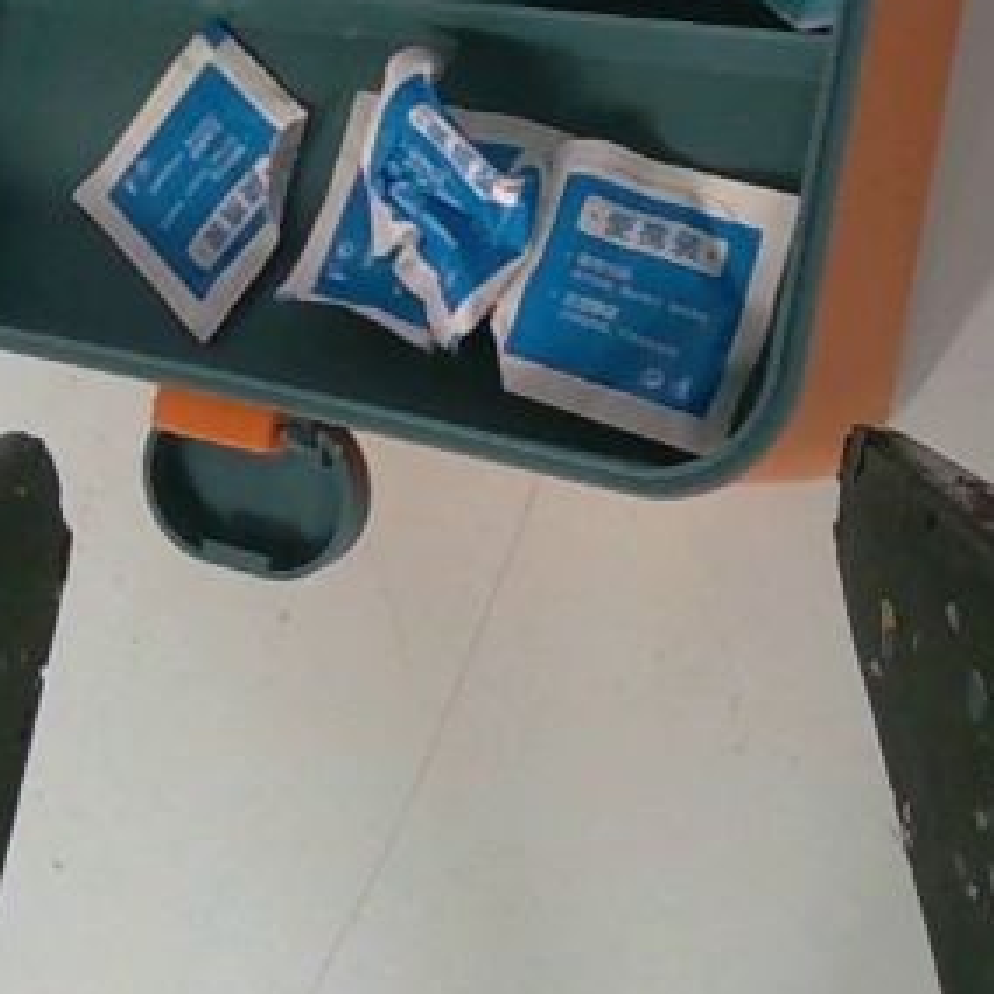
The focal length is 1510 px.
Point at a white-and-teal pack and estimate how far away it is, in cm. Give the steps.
Location: (631, 323)
Edges: (600, 418), (683, 169)
Size in pixels = sqrt((683 - 600)^2 + (418 - 169)^2) = 262 px
True size: about 4.8 cm
Depth = focal length * true size / size in pixels = 1510 * 4.8 / 262 = 27.7 cm
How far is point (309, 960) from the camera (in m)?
0.40
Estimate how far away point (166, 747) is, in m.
0.42
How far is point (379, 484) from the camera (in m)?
0.41
